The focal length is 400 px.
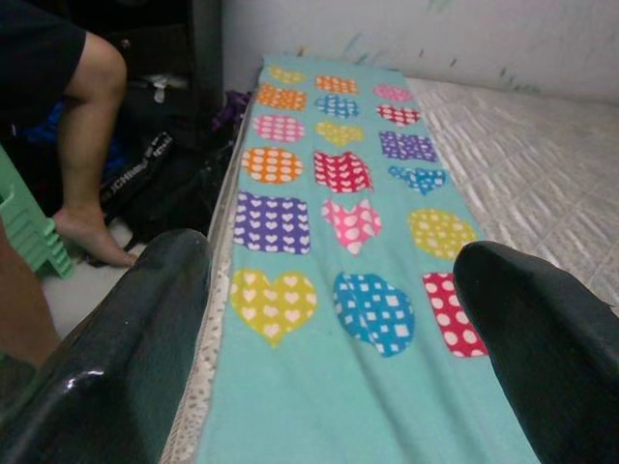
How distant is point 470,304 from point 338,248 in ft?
1.733

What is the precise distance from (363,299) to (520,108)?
3.553 feet

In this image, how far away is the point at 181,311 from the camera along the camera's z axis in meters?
0.077

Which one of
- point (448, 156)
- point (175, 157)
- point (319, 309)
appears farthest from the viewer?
point (175, 157)

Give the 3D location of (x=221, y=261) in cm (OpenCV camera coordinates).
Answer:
(-13.1, 4.2, 56.1)

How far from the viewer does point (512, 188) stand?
34.05 inches

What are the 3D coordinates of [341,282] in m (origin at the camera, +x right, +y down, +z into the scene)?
(0.041, 0.072, 0.550)

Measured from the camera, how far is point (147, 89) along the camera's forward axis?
1.023m

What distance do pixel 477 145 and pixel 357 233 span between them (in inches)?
21.57

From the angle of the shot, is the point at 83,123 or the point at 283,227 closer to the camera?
the point at 283,227

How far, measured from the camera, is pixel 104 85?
82.5 centimetres

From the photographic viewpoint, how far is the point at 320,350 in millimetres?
478

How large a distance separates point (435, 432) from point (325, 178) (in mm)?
493

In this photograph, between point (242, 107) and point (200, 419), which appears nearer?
point (200, 419)

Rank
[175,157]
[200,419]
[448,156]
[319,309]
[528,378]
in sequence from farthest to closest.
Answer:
[175,157] > [448,156] > [319,309] > [200,419] > [528,378]

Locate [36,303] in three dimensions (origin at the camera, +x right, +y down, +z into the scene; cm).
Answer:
(-44.1, 11.3, 61.7)

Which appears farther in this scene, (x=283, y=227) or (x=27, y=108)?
(x=27, y=108)

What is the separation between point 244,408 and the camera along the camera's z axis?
0.410 m

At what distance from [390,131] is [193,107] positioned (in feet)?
1.778

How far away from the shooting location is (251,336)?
0.478m

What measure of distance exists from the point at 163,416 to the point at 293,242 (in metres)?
0.548

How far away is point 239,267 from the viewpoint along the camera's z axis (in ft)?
1.826

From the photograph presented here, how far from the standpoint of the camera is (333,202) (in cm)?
71.7
